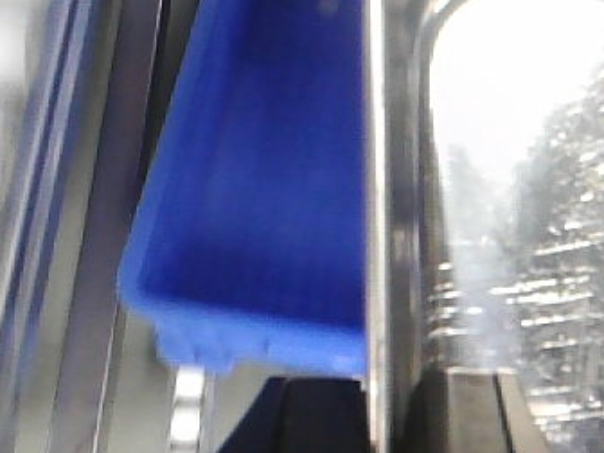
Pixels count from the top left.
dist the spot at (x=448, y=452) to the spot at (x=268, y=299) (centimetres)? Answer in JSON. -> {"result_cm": 68.7}
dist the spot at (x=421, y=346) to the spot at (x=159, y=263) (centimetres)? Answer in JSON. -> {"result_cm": 39.4}
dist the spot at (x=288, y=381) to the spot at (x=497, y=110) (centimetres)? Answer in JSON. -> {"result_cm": 7.9}
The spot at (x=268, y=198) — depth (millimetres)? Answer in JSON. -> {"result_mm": 824}
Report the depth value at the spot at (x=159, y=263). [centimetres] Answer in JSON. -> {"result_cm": 53.4}
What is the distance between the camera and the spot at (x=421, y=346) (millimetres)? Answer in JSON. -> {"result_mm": 154}
